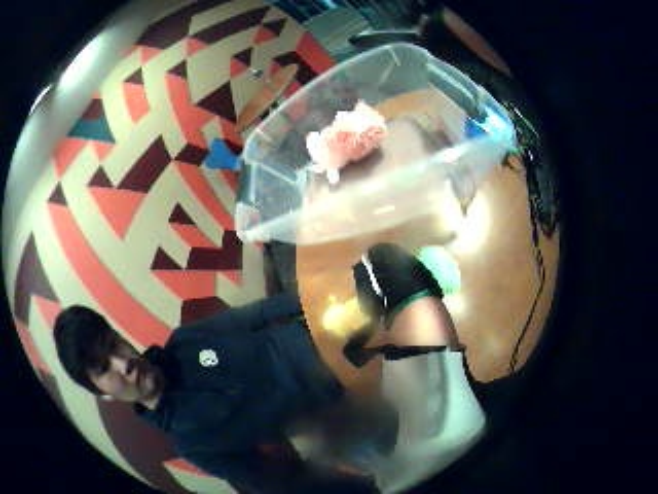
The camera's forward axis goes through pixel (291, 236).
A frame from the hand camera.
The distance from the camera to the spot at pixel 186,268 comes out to 111 centimeters.
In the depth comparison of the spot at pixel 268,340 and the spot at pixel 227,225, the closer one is the spot at pixel 268,340.
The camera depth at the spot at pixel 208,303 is 111 centimeters.
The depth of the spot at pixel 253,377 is 30 centimeters.
